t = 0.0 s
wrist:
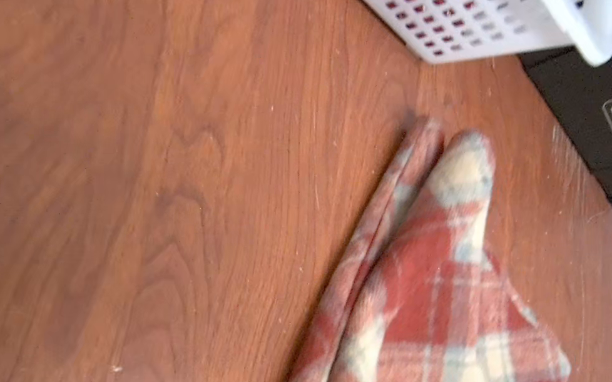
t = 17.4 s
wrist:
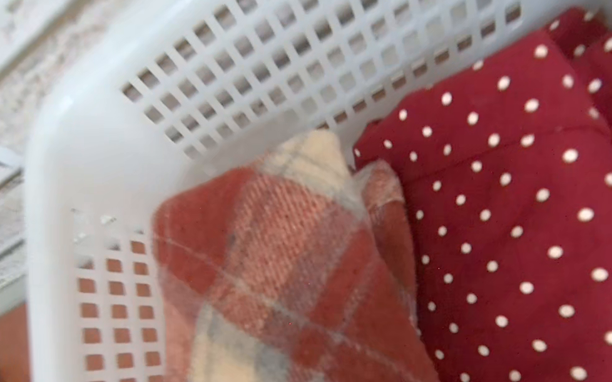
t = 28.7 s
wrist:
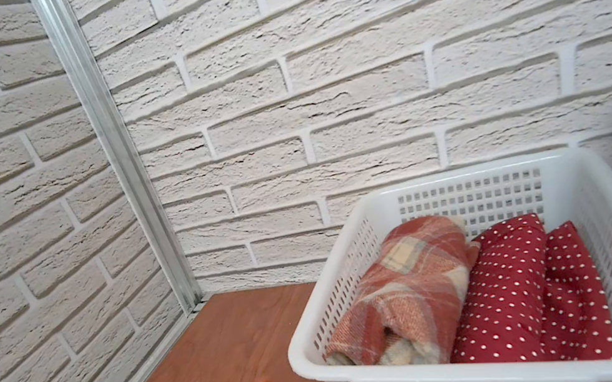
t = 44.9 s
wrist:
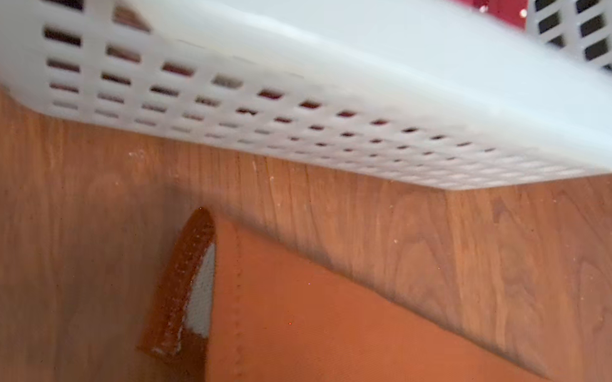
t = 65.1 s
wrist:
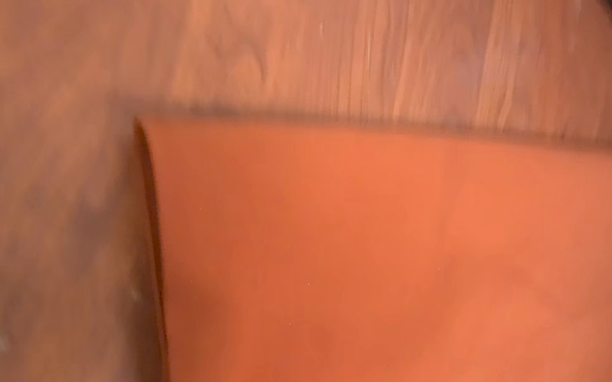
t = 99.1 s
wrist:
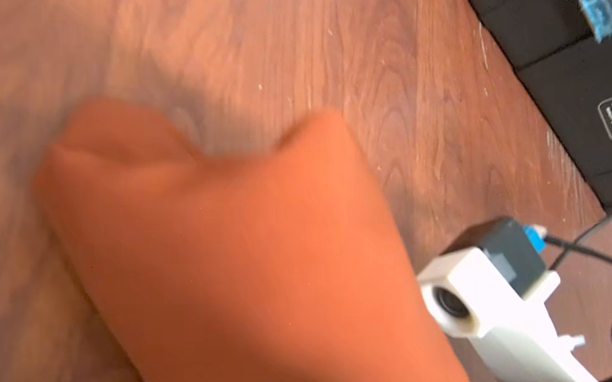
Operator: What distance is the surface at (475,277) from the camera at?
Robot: 18 centimeters
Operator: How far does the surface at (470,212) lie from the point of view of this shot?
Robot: 31 centimeters
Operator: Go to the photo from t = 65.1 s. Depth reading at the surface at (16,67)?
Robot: 14 centimeters
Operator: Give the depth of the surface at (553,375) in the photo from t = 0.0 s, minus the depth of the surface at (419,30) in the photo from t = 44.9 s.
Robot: 28 centimeters
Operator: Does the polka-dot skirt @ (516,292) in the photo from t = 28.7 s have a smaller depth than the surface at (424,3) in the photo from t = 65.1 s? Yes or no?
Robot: no
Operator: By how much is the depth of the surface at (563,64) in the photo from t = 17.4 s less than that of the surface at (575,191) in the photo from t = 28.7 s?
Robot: 34 centimeters
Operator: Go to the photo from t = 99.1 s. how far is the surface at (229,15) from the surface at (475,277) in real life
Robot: 15 centimeters
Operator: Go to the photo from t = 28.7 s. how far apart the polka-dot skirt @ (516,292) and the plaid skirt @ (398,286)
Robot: 11 centimeters
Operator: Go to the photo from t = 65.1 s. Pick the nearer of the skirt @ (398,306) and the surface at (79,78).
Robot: the surface at (79,78)
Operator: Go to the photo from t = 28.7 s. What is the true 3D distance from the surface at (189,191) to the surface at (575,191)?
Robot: 53 centimeters
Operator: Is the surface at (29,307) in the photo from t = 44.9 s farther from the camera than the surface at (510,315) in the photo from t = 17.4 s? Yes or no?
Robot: no
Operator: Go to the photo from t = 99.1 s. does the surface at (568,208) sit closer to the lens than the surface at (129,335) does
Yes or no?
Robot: no
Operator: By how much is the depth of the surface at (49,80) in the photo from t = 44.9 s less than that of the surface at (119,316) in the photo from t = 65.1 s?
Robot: 4 centimeters
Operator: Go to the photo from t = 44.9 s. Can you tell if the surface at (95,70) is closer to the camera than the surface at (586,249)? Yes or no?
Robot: yes
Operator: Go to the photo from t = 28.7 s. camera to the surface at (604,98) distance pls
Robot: 49 centimeters
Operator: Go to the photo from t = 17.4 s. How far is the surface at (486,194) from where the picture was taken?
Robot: 16 centimeters
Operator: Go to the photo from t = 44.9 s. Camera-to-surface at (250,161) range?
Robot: 17 centimeters
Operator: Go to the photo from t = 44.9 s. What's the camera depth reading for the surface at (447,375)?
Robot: 18 centimeters
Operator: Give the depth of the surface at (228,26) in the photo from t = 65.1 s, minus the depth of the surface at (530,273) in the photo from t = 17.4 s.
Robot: 5 centimeters
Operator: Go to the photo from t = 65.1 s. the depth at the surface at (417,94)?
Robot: 25 centimeters
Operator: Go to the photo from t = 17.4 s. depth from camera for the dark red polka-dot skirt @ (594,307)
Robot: 13 centimeters
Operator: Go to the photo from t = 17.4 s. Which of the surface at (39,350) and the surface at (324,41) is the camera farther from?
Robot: the surface at (324,41)
